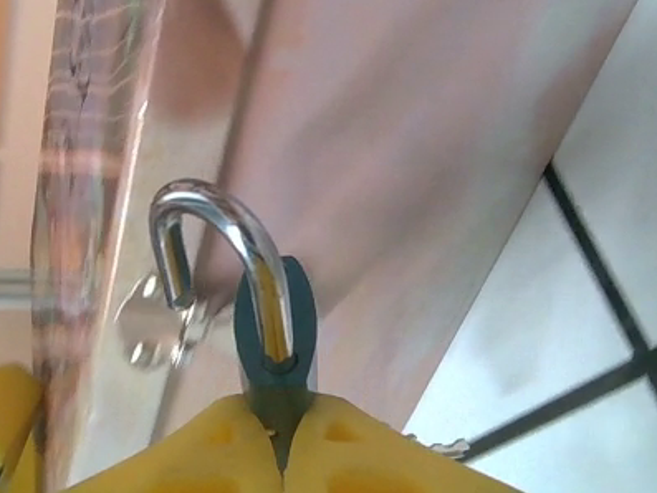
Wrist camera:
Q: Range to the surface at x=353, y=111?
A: Roughly 10.7 cm.
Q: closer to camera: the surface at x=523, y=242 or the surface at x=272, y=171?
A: The surface at x=272, y=171.
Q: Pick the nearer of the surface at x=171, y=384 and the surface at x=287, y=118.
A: The surface at x=287, y=118.
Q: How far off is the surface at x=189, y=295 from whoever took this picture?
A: Roughly 11.2 cm.
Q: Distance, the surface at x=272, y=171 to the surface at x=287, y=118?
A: Roughly 1.0 cm.
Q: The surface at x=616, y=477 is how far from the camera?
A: Roughly 12.4 cm.
